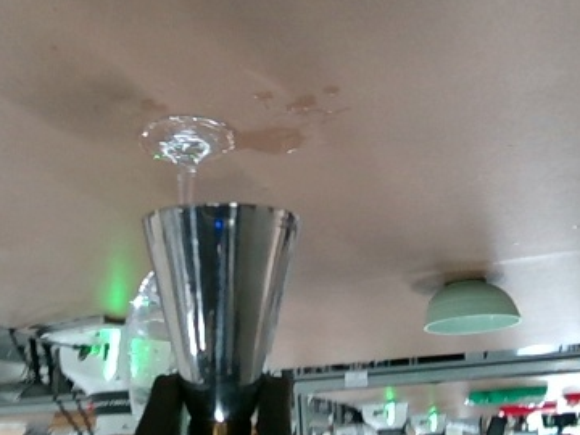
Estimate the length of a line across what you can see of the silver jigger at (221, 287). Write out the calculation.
Real span ≈ 5.0 cm
Opposite edges: (221, 203), (221, 421)
Span in pixels = 421 − 203 = 218 px
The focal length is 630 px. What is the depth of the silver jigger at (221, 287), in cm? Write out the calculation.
Depth = focal length × real span ÷ span in pixels = 630 × 5.0 ÷ 218 = 14.4 cm
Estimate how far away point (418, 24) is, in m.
0.35
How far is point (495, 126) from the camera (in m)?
0.46
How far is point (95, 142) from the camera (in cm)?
46.5
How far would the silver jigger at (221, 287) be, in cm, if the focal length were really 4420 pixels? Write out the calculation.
Depth = focal length × real span ÷ span in pixels = 4420 × 5.0 ÷ 218 = 101.4 cm
